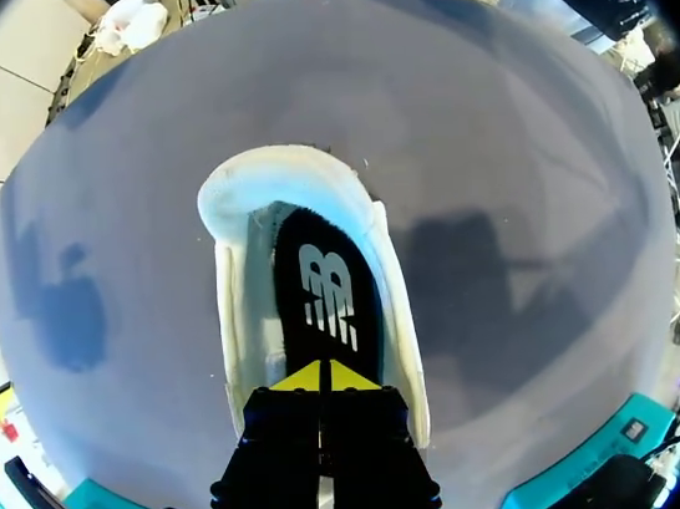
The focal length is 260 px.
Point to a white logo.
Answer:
(333,296)

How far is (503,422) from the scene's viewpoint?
7.22 inches

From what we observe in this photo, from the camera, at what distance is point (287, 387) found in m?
0.079

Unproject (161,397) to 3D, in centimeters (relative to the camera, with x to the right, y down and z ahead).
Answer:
(-16.5, 13.4, 17.7)

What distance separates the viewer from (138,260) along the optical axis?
0.573 feet

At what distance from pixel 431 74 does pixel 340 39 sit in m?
0.084

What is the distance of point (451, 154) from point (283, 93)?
0.449 ft

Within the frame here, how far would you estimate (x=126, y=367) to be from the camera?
176 mm

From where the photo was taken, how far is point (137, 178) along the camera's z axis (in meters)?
0.173

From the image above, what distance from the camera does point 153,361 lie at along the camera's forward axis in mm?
176

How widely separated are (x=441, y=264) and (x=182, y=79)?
0.277 metres

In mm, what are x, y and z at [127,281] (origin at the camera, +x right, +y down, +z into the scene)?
(-185, 23, 175)

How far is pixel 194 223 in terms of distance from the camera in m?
0.175

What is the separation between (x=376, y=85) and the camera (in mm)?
176

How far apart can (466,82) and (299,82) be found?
5.68 inches
